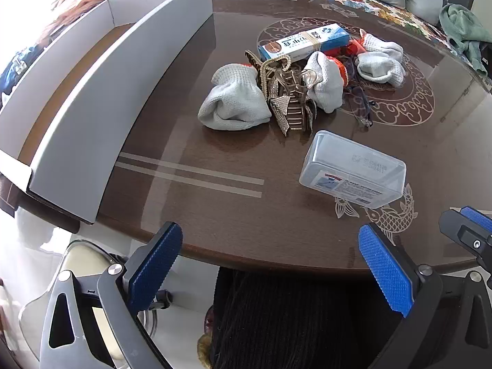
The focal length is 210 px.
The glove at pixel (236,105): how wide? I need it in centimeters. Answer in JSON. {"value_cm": 7}
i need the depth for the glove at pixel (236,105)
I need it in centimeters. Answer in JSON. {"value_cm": 20}
